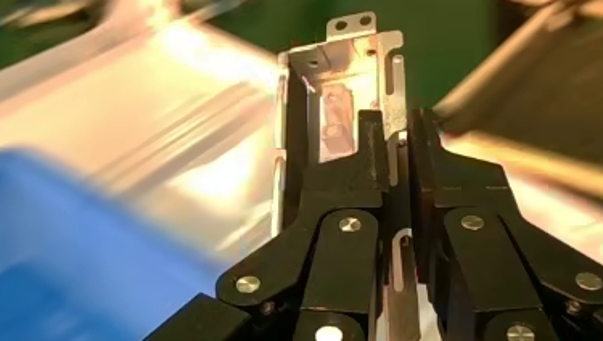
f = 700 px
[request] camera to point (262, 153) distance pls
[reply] 50.9 cm
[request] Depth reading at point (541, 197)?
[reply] 47.9 cm
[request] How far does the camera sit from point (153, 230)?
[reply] 33.9 cm
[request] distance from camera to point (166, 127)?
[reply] 52.0 cm
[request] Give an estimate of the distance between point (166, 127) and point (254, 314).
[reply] 42.8 cm
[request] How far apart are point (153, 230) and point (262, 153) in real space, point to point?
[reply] 17.9 cm
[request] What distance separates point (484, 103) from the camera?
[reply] 108.7 cm
